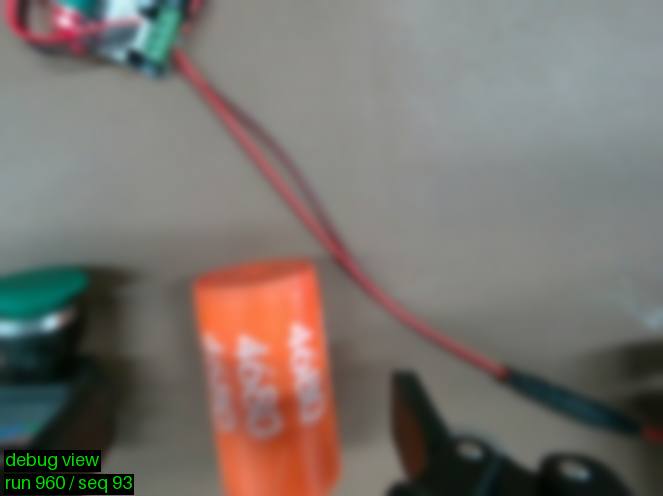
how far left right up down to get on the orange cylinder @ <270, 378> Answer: The move is 6 millimetres to the right and 4 millimetres up.
